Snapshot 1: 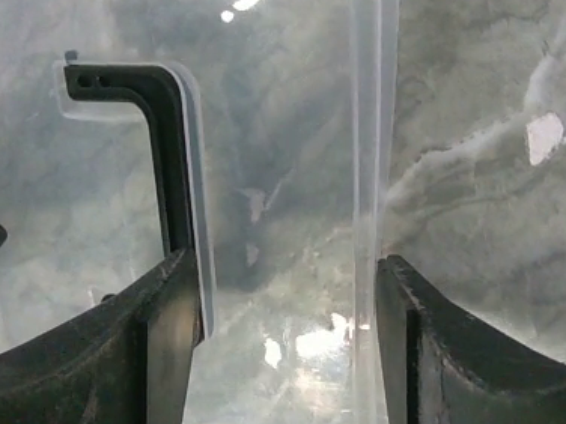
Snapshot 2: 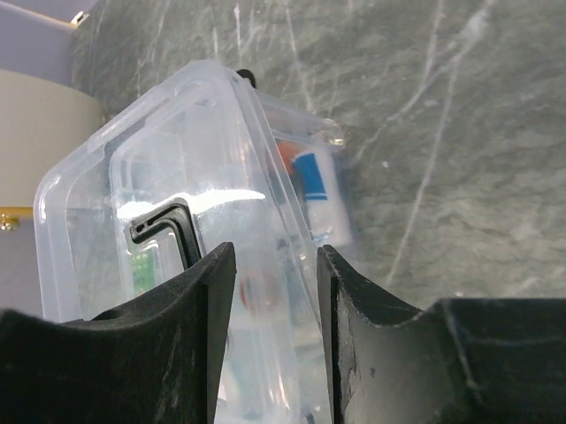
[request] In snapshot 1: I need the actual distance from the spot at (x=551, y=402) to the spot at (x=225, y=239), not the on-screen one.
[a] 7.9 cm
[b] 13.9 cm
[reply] [b]
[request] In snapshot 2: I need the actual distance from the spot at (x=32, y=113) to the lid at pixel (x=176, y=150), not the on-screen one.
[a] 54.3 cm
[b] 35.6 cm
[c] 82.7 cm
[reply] [b]
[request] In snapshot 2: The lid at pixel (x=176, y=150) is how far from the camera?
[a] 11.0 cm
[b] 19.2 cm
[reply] [b]
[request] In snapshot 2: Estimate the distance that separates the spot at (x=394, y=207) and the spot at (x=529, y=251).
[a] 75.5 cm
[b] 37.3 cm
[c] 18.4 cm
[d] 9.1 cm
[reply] [d]
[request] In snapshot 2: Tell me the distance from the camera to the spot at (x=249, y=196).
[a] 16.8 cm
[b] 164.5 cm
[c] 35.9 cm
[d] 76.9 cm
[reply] [a]
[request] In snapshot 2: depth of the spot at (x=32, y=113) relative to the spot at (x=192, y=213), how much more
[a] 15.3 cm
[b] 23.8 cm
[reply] [b]
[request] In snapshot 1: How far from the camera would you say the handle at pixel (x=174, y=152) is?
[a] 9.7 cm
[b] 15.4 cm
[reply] [b]
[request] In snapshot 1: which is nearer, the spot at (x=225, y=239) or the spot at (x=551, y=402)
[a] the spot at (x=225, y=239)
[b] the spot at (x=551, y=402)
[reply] [b]
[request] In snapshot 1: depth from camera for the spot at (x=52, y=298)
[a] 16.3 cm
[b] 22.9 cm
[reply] [b]
